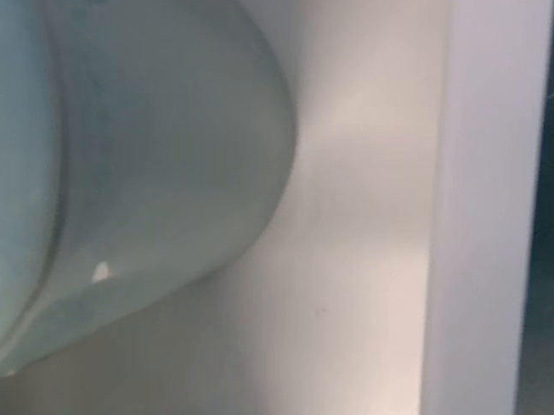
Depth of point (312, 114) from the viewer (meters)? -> 0.15 m
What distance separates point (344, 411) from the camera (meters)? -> 0.15 m
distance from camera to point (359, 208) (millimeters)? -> 146 mm
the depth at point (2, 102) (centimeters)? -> 7 cm
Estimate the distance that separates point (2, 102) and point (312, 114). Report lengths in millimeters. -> 84 mm
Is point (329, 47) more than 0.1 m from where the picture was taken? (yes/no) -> Yes
